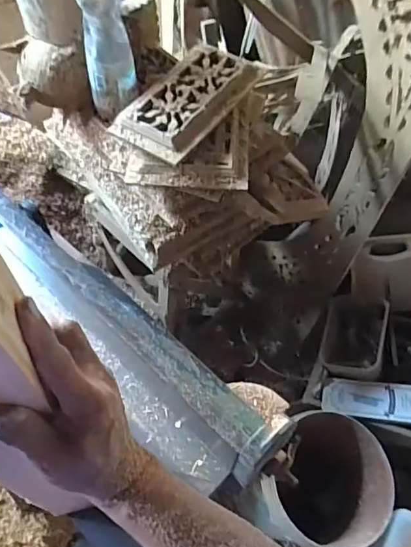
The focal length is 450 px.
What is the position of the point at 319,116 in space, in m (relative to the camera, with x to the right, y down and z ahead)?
(0.352, -0.482, 1.414)

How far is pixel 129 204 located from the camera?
3.084 ft

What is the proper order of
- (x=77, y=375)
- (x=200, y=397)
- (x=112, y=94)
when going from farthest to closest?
(x=112, y=94) → (x=200, y=397) → (x=77, y=375)

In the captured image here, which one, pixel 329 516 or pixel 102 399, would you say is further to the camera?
pixel 329 516

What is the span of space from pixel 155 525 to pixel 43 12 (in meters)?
0.84

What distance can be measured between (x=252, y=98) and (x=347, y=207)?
1.347ft

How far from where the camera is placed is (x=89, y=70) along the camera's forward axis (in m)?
0.83

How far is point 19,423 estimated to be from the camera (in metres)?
0.27

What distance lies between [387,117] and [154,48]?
0.55m

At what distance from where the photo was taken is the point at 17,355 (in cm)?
24.6

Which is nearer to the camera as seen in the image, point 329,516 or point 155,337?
point 155,337

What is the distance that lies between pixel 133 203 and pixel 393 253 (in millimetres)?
978

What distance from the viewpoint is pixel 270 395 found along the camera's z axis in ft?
2.21

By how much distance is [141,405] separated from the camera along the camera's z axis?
2.148ft

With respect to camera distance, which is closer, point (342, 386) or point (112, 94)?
point (112, 94)

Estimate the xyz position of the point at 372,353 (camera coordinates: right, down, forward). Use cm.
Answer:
(43.7, 21.1, 116.0)

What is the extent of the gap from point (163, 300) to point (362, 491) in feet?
2.35

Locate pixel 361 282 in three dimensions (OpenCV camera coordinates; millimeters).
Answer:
(490, 30, 1401)

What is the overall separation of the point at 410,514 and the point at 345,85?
41.96 inches

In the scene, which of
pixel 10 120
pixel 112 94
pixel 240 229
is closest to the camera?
pixel 112 94

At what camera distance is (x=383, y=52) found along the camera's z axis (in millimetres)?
987

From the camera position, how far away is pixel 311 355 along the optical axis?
4.716ft

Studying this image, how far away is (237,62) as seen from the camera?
870 millimetres
